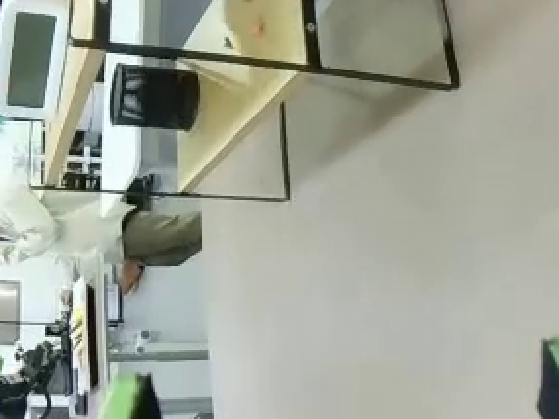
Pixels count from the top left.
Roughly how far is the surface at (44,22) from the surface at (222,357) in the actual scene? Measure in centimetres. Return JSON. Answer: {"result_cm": 73.8}
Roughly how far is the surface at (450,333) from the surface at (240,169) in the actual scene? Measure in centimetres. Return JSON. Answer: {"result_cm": 60.6}
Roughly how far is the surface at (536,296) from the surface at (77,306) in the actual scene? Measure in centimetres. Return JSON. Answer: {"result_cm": 219.4}
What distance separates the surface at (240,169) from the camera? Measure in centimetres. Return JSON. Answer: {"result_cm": 117.7}
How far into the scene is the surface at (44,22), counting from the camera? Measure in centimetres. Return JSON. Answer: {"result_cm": 66.1}
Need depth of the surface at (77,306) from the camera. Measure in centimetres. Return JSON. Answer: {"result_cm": 250.0}
